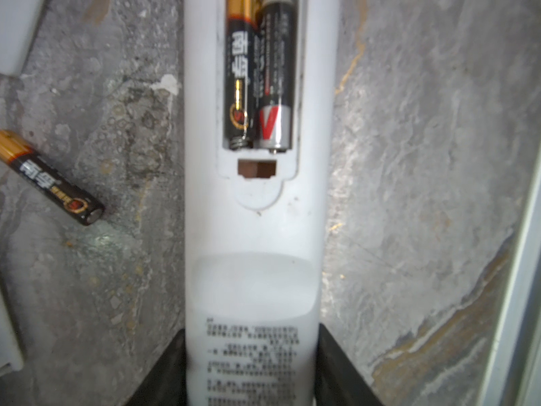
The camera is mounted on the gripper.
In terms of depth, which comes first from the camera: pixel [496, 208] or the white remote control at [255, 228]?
The white remote control at [255, 228]
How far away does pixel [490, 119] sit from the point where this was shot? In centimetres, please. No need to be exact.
10 centimetres
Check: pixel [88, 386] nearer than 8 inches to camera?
Yes
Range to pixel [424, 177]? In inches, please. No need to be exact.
4 inches
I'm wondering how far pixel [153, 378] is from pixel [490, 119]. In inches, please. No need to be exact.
6 inches
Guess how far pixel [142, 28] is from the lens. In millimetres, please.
82 millimetres
